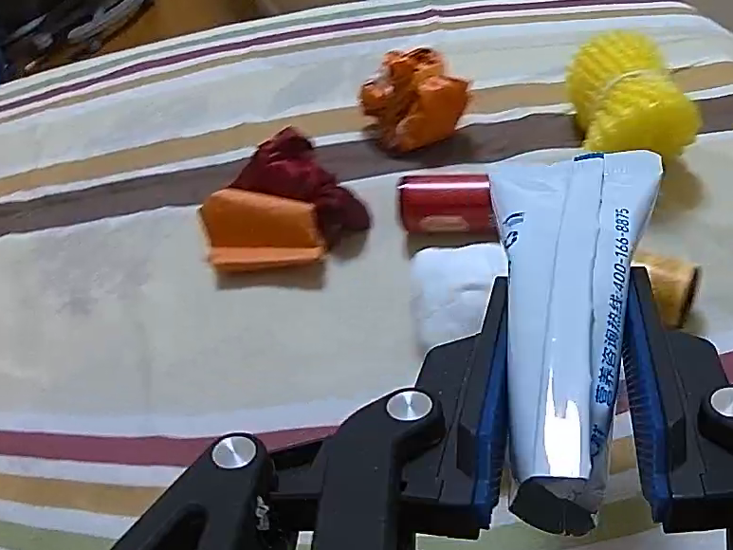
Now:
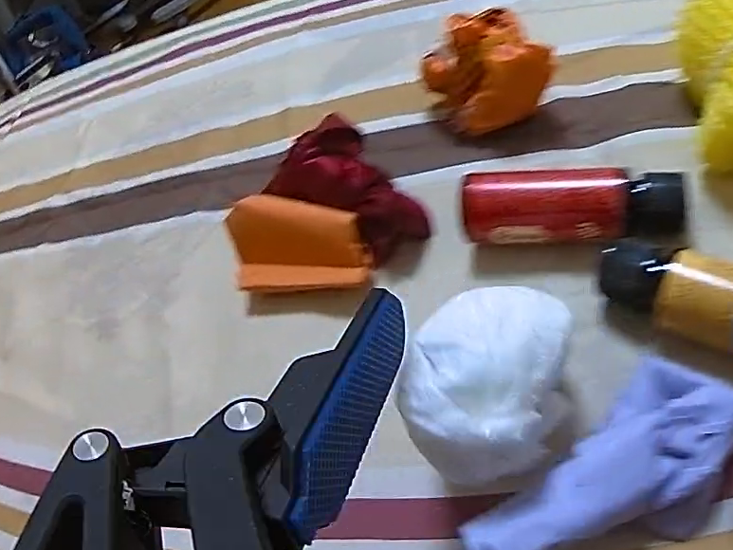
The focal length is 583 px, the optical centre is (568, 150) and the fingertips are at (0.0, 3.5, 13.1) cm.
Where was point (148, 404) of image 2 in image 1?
[127, 369]
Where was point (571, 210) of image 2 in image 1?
[486, 206]
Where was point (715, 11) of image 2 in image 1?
[600, 56]
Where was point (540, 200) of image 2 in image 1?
[464, 197]
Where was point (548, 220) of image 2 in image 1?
[468, 213]
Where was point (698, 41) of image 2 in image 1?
[585, 79]
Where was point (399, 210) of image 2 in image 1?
[347, 204]
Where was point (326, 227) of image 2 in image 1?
[290, 215]
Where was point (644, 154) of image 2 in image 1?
[543, 166]
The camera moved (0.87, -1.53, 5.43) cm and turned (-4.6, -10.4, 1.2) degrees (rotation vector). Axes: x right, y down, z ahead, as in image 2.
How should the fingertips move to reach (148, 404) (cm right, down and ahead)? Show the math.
In image 1: (127, 369)
Lens distortion: noticeable, but triangulation still works here
With the camera's turn undone = (127, 369) rotated by (4.6, 10.4, -1.2) degrees = (286, 304)
Parallax in x = 286 - 148 = 138 px
Pixels from centre = 286 - 568 = -282 px
Depth = (focal length × move right - pixels from centre × move ahead) / parallax = (583 × 0.87 - (-282) × 5.43) / 138 = (507.21 - (-1531.26)) / 138 = 2038.47 / 138 = 14.8 cm
Right of the camera ≈ -14.5 cm
Down from the camera ≈ 8.8 cm
Offset = (right, down, depth) - fingertips = (-14.5, 8.8, 14.8) - (0.0, 3.5, 13.1) = (-14.5, 5.3, 1.7) cm
Between the fingers? no
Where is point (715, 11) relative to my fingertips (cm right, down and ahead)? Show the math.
In image 1: (600, 56)
Lens distortion: small
With the camera's turn undone = (600, 56) rotated by (4.6, 10.4, -1.2) degrees = (707, 2)
Parallax in y = 2 - 11 = -9 px, too small to triangulate
Estimated depth ≈ 20.2 cm
Right of the camera ≈ 5.3 cm
Down from the camera ≈ -5.0 cm
Offset = (right, down, depth) - fingertips = (5.3, -5.0, 20.2) - (0.0, 3.5, 13.1) = (5.3, -8.5, 7.1) cm
Between the fingers? no
